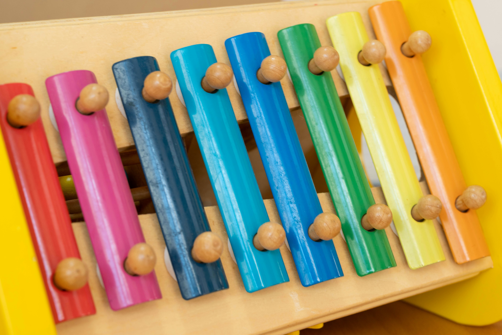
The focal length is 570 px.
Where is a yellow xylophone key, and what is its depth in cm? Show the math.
Location: (384, 138)
Edges: (340, 14), (426, 263)
Apparent size = √((426 - 340)² + (263 - 14)²) = 263 px
True size ≈ 13.0 cm
Depth = focal length × true size / apparent size = 570 × 13.0 / 263 = 28.2 cm
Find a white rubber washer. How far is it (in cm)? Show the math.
Location: (169, 264)
Edges: (164, 249), (176, 281)
Apparent size = √((176 - 164)² + (281 - 249)²) = 34 px
True size ≈ 1.5 cm
Depth = focal length × true size / apparent size = 570 × 1.5 / 34 = 25.1 cm
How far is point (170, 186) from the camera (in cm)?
23.6
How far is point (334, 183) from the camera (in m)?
0.266
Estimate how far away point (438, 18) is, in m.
0.302
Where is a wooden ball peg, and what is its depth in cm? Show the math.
Location: (325, 227)
Edges: (308, 235), (339, 219)
Apparent size = √((339 - 308)² + (235 - 219)²) = 35 px
True size ≈ 1.5 cm
Depth = focal length × true size / apparent size = 570 × 1.5 / 35 = 24.4 cm
